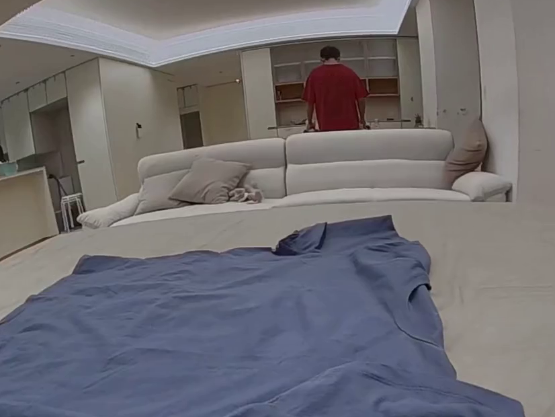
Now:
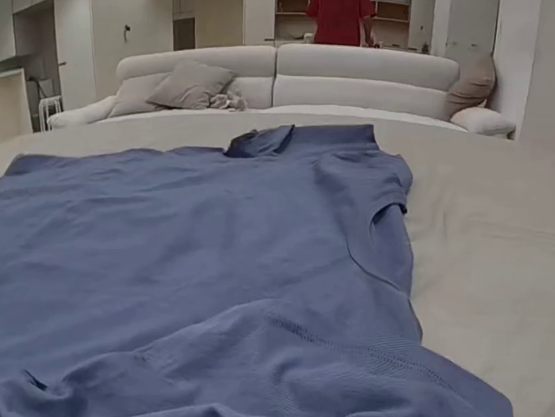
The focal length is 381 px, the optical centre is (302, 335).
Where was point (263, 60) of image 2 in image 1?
[273, 151]
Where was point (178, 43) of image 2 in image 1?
[187, 137]
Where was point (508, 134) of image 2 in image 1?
[506, 193]
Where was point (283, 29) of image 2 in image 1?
[284, 117]
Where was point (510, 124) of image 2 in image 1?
[506, 183]
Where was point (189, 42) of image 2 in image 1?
[197, 134]
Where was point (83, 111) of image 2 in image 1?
[111, 209]
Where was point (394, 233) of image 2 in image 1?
[425, 307]
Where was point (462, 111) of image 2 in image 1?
[461, 177]
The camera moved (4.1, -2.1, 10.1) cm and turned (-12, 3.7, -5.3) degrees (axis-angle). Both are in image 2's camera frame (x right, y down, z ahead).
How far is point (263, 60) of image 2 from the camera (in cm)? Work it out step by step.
Same point in image 1: (273, 151)
Lens distortion: too large to triangulate
Depth by eye ≈ 200.0 cm
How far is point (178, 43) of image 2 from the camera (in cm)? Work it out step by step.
Same point in image 1: (187, 137)
Lens distortion: too large to triangulate
Depth by eye ≈ 557.9 cm
